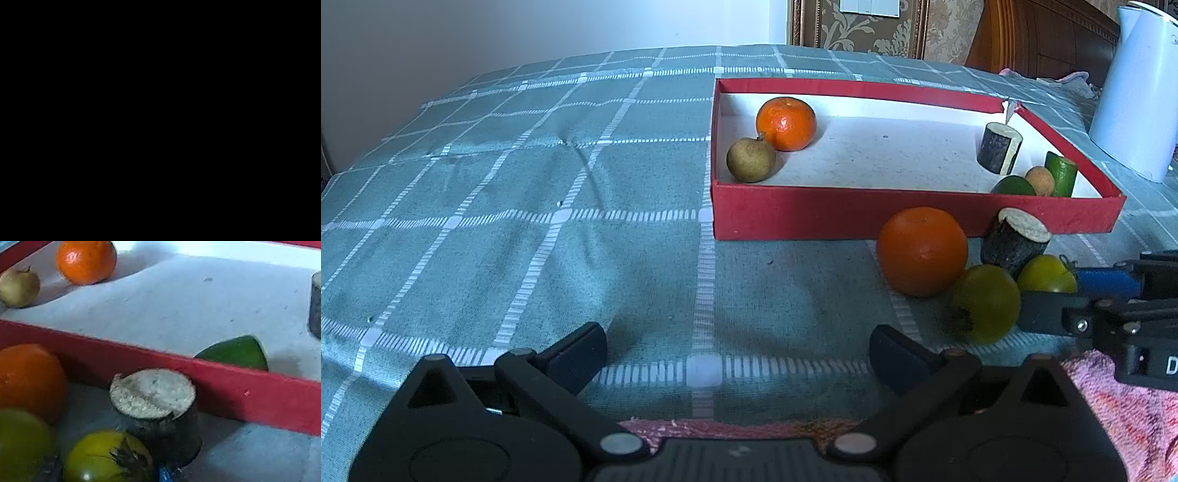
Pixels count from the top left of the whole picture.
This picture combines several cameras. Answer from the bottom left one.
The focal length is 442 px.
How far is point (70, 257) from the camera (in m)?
0.315
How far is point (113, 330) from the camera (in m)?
0.274
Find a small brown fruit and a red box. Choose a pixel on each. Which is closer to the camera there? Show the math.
Small brown fruit: at (18, 287), depth ≈ 30.0 cm
Red box: at (232, 392), depth ≈ 18.6 cm
Depths: 18.6 < 30.0
Answer: red box
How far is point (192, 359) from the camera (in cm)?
18.5
